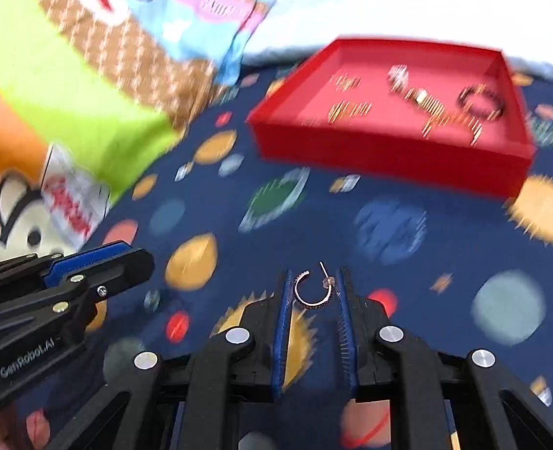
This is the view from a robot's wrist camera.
Measured from the camera, pixel (156, 71) is 40.9 centimetres away.
Measured point to point, pixel (162, 233) and pixel (156, 71) are 29.7 centimetres apart.
The z-distance from the camera to pixel (442, 243) is 18.4 centimetres.
Pixel (440, 267) lies at roughly 17.5 centimetres from the camera.
